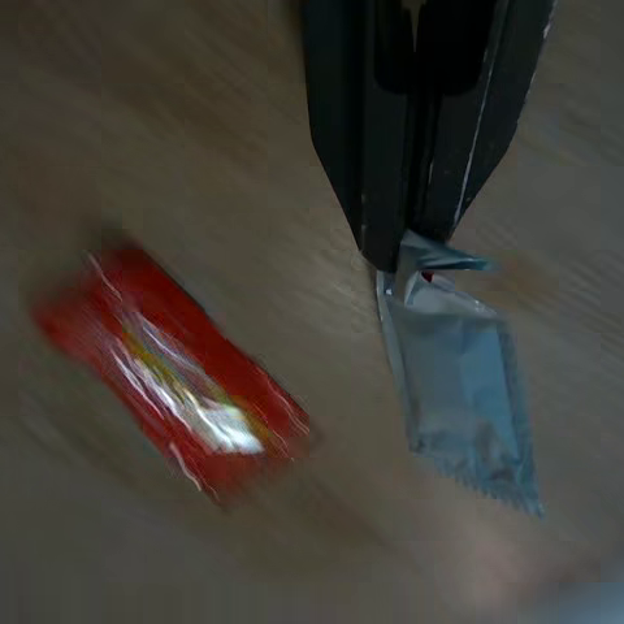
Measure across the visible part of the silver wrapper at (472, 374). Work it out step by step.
Physical span ~ 3.2 cm
Opposite edges: (400, 391), (516, 364)
Apparent span = sqrt((516 - 400)**2 + (391 - 364)**2) = 119 px
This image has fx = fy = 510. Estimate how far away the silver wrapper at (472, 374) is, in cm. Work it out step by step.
Depth = focal length * physical span / apparent span = 510 * 3.2 / 119 = 13.7 cm
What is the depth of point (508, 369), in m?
0.138
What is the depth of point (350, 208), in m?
0.083
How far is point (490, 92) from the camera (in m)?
0.066
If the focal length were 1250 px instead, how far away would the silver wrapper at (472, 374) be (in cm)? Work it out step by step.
Depth = focal length * physical span / apparent span = 1250 * 3.2 / 119 = 33.6 cm
